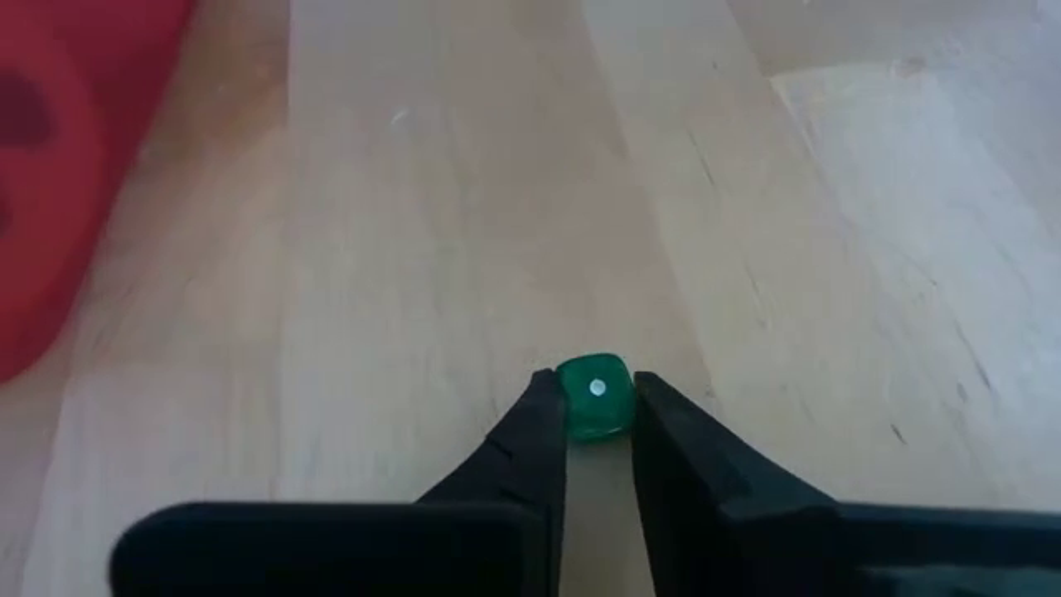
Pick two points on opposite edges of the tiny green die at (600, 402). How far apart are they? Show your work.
Actual size: about 1.7 cm
Opposite edges: (591, 355), (607, 438)
Apparent size = sqrt((607 - 591)^2 + (438 - 355)^2) = 85 px
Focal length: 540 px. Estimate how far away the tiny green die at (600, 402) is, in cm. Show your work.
Distance = focal length * actual size / apparent size = 540 * 1.7 / 85 = 10.8 cm
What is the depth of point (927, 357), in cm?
12.2
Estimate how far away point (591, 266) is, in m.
0.134
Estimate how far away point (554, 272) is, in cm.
13.3
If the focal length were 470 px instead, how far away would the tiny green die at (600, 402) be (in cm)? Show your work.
Distance = focal length * actual size / apparent size = 470 * 1.7 / 85 = 9.4 cm
